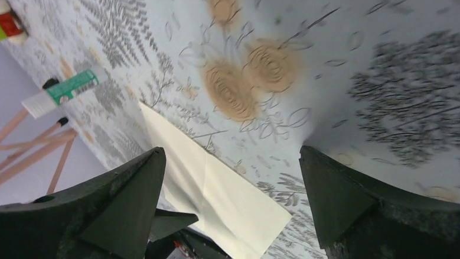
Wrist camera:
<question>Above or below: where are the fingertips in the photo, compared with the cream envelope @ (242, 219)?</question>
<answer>above</answer>
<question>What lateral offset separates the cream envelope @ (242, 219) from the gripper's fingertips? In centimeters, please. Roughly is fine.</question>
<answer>right: 1 centimeter</answer>
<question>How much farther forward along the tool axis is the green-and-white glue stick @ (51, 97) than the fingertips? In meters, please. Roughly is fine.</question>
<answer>0.10 meters</answer>
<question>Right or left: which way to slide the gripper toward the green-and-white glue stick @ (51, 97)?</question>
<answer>left</answer>
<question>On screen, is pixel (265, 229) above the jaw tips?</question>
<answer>no</answer>
